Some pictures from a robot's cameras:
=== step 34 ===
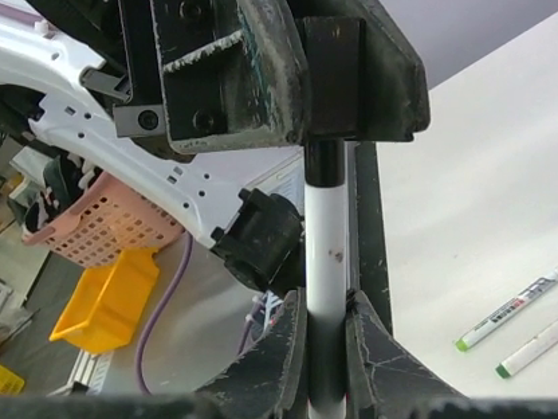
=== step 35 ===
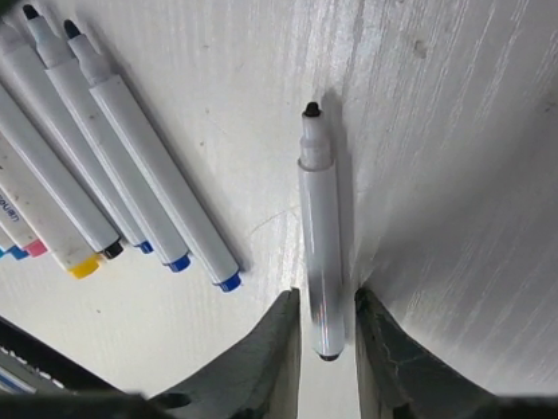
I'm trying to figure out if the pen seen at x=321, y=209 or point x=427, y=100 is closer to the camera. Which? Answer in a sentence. Of point x=427, y=100 and the pen seen at x=321, y=209, the one nearer the lens is point x=427, y=100.
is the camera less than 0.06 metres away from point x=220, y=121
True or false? false
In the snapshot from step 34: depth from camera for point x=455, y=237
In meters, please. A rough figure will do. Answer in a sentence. The distance between the camera and point x=455, y=237 comes out to 0.51 metres.
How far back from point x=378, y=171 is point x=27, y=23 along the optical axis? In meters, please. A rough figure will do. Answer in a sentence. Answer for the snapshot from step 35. The extra depth of point x=27, y=23 over point x=378, y=171 is 0.03 metres.
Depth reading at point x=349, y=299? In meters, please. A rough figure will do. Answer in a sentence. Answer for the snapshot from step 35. Point x=349, y=299 sits 0.15 metres from the camera.
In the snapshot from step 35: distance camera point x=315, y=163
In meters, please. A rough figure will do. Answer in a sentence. From where the picture was taken, point x=315, y=163 is about 0.12 metres away.
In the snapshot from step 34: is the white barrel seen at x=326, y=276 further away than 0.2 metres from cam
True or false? false
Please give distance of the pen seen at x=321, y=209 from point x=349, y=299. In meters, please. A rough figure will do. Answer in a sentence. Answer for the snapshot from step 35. The 3D distance between the pen seen at x=321, y=209 and point x=349, y=299 comes to 0.03 metres.
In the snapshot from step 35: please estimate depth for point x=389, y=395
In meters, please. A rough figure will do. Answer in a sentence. Relative to the camera, point x=389, y=395 sits at a depth of 0.07 metres.
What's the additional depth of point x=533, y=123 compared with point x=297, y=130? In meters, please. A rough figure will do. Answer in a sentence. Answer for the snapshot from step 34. The extra depth of point x=533, y=123 over point x=297, y=130 is 0.44 metres.
